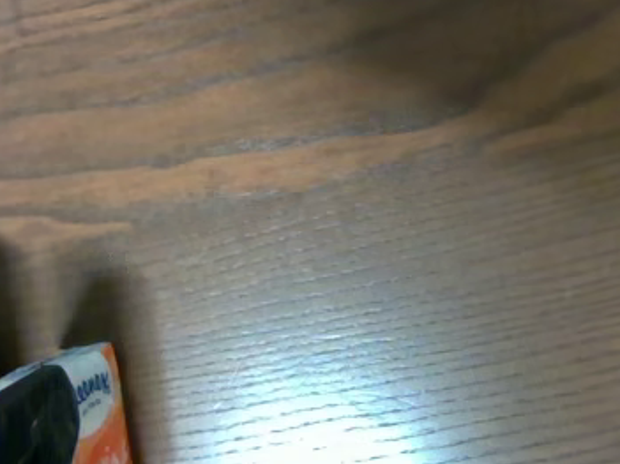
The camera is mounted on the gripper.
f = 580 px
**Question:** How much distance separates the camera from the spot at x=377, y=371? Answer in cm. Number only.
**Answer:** 21.6

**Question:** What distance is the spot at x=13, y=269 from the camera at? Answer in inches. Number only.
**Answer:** 9.4

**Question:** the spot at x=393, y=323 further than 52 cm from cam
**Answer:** No

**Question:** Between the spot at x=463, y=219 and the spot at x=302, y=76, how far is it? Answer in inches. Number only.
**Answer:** 3.1

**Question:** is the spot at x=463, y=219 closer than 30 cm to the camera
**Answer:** Yes

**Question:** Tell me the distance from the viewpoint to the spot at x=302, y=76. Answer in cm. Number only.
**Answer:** 21.2

